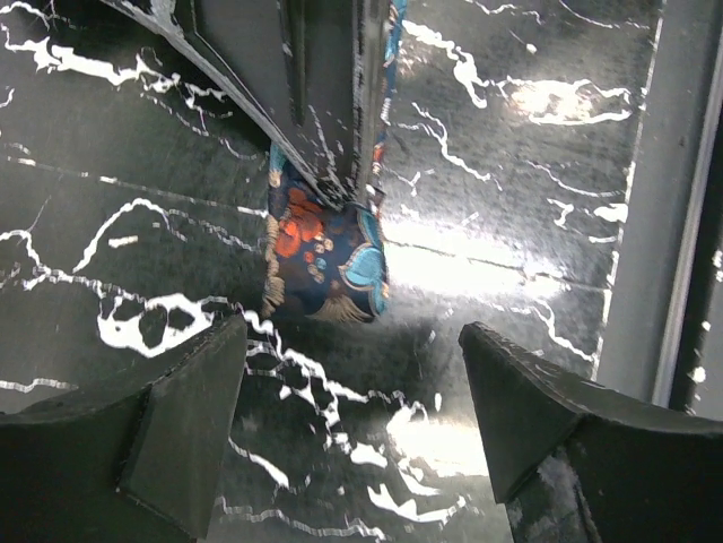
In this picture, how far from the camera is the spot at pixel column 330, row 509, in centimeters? Approximately 17.6 centimeters.
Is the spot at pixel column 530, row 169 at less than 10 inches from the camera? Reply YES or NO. YES.
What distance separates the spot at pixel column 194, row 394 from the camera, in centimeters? Approximately 10.0 centimeters.
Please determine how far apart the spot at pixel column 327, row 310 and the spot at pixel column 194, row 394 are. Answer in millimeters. Approximately 67 millimeters.
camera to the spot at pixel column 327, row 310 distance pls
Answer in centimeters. Approximately 16.0 centimeters.
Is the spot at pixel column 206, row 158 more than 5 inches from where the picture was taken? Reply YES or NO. YES.
